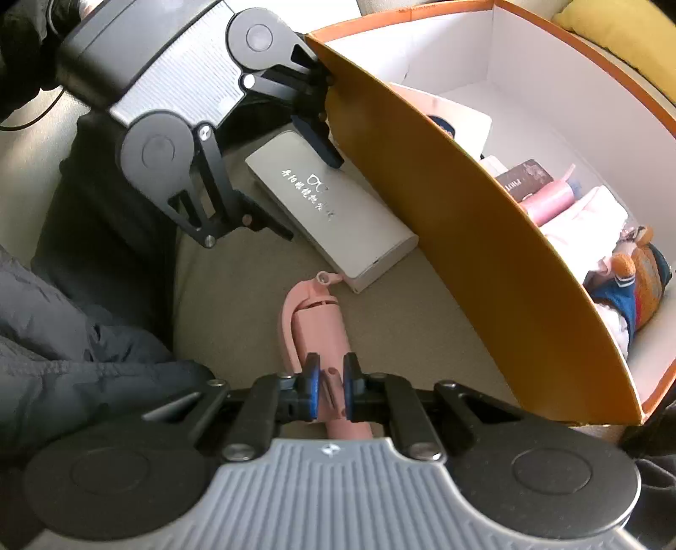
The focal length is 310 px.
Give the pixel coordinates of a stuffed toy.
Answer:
(634, 270)

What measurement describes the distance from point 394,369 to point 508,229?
12.3cm

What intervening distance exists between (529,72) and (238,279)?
331 millimetres

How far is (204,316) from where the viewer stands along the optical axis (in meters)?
0.265

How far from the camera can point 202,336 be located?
25.9cm

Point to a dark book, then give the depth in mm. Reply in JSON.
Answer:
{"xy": [527, 178], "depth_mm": 166}

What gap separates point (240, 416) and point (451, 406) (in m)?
0.052

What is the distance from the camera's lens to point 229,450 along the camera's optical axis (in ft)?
0.182

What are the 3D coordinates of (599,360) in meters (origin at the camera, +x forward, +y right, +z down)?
(0.081, 0.097, 0.027)

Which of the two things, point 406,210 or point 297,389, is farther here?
point 406,210

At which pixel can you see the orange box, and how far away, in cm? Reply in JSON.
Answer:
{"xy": [485, 262], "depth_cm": 14.2}

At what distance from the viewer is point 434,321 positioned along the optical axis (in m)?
0.207

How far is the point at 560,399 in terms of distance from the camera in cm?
12.0

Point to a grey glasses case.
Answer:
[338,211]

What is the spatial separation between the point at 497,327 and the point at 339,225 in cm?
12.8

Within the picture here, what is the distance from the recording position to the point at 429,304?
0.699 ft

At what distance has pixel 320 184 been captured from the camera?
245 millimetres

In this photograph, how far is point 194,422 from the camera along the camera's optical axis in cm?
6.4

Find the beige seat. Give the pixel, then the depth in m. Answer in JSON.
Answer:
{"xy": [237, 296], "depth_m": 0.261}

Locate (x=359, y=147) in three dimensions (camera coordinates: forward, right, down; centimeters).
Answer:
(22.6, 2.3, -10.5)

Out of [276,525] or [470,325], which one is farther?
[470,325]

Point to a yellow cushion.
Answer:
(612,25)

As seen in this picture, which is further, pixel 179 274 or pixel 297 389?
pixel 179 274
